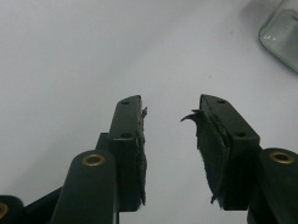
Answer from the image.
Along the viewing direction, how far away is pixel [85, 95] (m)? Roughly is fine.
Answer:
Roughly 0.20 m from the viewpoint.
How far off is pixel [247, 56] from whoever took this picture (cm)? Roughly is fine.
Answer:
Depth: 24 cm.
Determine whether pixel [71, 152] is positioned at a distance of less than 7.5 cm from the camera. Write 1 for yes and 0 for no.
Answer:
0
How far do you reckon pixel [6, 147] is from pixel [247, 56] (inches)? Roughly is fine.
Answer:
Somewhere around 8 in.
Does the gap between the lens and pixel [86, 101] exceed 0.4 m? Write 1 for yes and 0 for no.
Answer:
0
